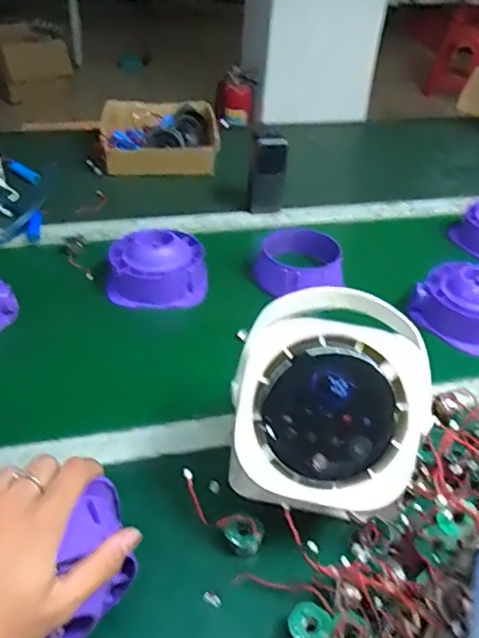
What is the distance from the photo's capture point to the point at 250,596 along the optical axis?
47.1 cm

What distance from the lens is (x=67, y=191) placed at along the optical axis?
952 mm

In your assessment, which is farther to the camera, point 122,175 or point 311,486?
point 122,175

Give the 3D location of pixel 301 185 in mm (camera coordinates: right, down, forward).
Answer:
(129, -278, 1194)

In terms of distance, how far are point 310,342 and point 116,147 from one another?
73.6cm

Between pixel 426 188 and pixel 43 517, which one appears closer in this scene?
pixel 43 517

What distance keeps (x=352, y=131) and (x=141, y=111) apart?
456 millimetres

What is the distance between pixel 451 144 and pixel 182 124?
0.611 metres

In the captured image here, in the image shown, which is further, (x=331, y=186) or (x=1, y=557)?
(x=331, y=186)

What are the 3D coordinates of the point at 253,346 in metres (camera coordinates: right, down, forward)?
(0.012, 0.024, 0.486)

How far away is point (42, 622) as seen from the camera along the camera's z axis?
0.332 metres

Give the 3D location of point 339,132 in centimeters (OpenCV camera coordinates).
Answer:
(21.6, -40.6, 124.5)

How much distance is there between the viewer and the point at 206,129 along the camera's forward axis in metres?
1.120

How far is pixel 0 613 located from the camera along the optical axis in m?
0.315

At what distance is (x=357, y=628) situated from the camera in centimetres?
43.2

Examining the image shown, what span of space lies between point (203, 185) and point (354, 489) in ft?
2.399

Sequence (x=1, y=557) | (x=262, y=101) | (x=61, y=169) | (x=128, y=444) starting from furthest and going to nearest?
(x=262, y=101) → (x=61, y=169) → (x=128, y=444) → (x=1, y=557)

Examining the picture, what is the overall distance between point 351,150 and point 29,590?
3.656ft

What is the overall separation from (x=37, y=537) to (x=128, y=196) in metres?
0.749

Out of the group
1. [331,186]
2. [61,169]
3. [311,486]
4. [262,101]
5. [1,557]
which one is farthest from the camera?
[262,101]

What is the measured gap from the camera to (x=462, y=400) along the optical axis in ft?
2.059

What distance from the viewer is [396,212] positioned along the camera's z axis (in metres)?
1.001

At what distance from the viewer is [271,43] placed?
2.280 meters
